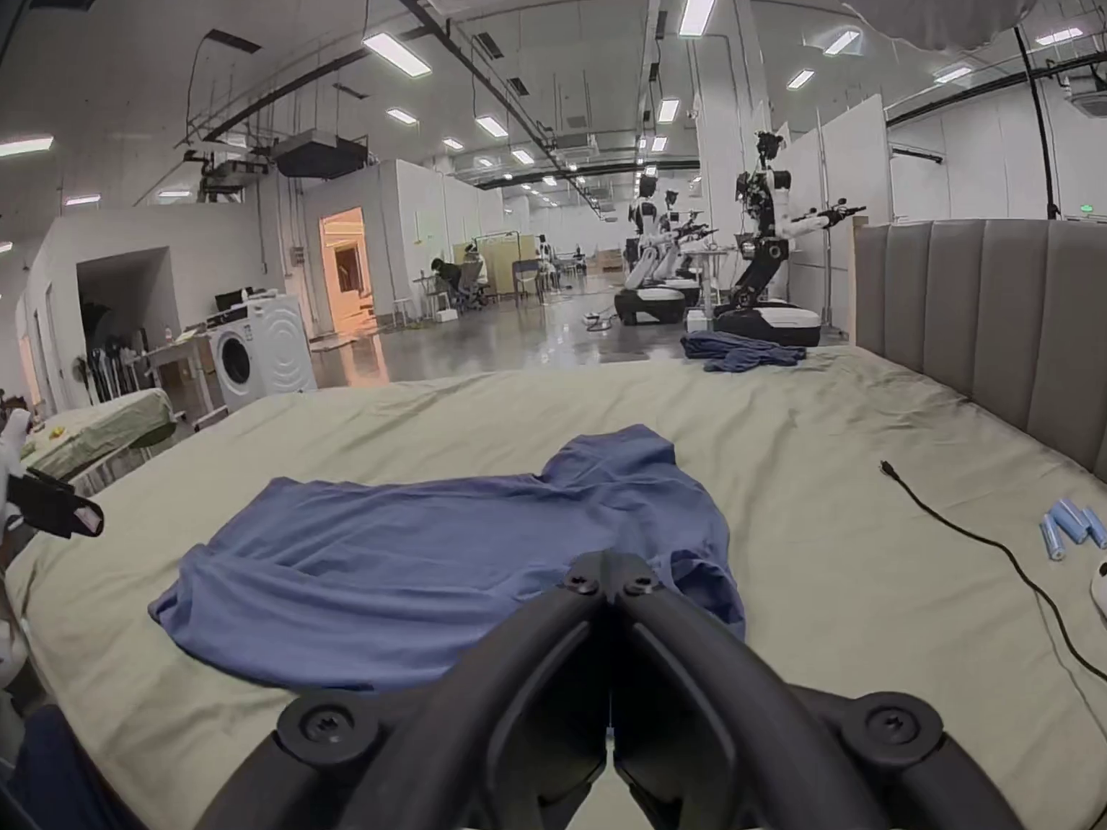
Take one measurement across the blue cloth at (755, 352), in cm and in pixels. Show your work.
Actual size ≈ 32.6 cm
Opposite edges: (684, 350), (805, 355)
Size in pixels = sqrt((805 - 684)^2 + (355 - 350)^2) = 121 px
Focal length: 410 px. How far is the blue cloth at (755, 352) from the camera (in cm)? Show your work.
Depth = focal length * actual size / size in pixels = 410 * 32.6 / 121 = 110.5 cm
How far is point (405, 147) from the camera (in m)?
6.595
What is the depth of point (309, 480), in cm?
54.9
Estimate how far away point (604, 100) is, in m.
7.002
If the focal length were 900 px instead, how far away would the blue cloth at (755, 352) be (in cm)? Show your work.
Depth = focal length * actual size / size in pixels = 900 * 32.6 / 121 = 242.5 cm
